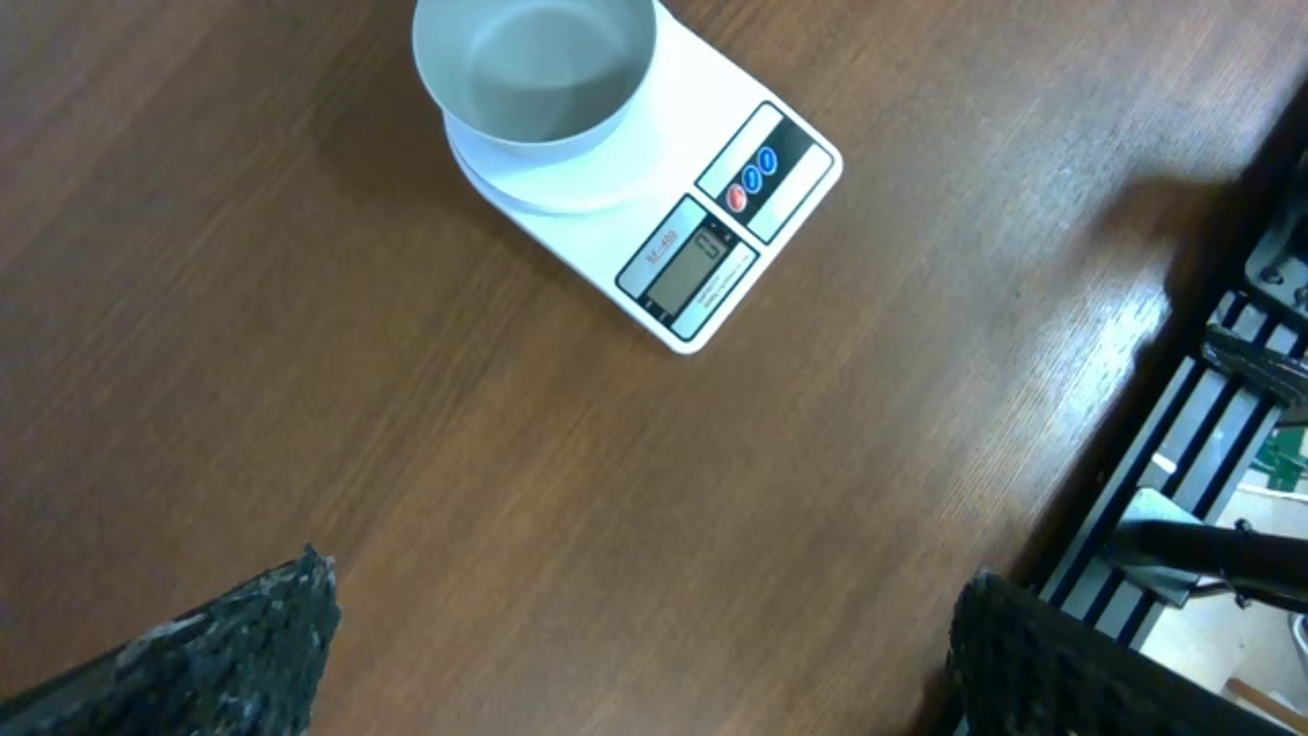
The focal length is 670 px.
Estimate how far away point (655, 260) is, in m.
0.376
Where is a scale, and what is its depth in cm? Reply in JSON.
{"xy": [669, 213], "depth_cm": 37.8}
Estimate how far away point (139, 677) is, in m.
0.062
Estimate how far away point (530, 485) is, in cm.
38.0
